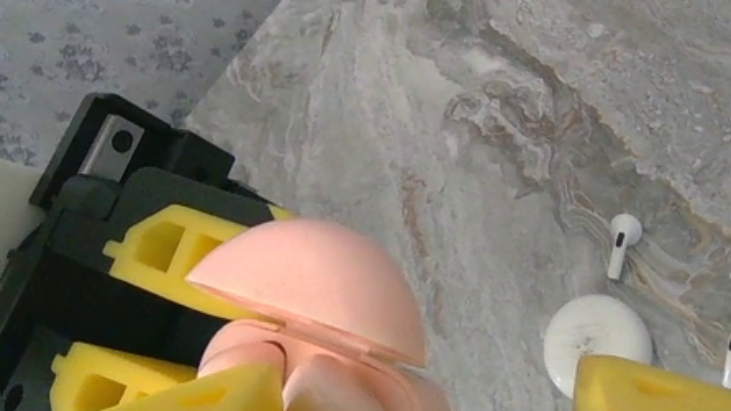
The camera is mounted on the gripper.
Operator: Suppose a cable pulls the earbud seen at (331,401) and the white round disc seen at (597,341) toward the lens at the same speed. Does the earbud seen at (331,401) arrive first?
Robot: Yes
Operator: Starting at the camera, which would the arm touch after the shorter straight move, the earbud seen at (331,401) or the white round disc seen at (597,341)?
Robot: The earbud
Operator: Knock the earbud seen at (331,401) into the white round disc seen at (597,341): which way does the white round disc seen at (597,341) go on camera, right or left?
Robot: Right
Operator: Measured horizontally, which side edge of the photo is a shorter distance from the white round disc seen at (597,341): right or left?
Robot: Right
